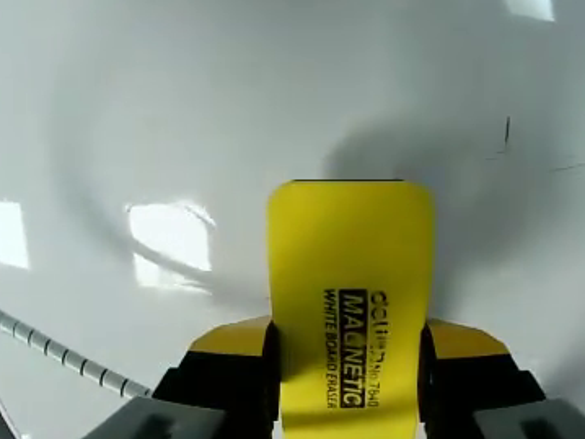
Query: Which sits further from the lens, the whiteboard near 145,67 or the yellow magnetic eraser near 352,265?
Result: whiteboard
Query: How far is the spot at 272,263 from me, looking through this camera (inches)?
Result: 4.1
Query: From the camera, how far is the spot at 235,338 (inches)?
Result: 3.9
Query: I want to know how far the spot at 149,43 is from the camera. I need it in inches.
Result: 5.9
